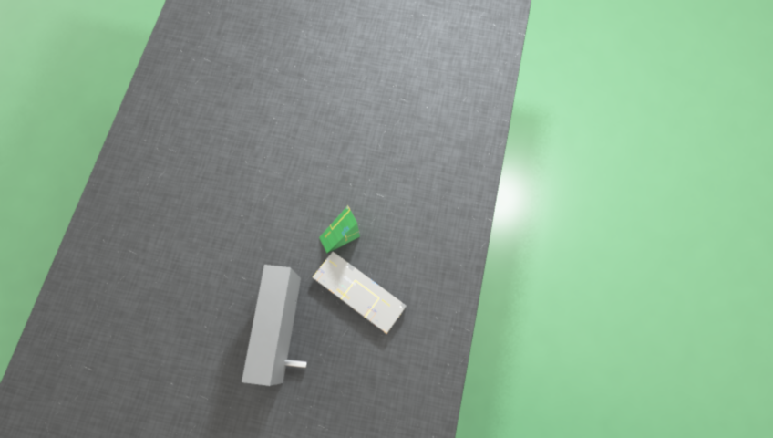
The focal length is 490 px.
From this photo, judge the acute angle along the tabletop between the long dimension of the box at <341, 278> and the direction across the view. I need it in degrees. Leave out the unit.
36
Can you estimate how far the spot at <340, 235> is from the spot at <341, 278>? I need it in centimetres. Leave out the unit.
9.0
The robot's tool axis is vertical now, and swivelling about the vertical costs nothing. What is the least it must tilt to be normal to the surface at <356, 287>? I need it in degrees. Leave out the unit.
0
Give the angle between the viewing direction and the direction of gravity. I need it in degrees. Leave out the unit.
16
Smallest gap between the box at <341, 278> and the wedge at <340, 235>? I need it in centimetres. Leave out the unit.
0.8
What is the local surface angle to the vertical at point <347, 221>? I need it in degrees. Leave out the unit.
36
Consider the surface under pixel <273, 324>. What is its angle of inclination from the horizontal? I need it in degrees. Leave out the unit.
0
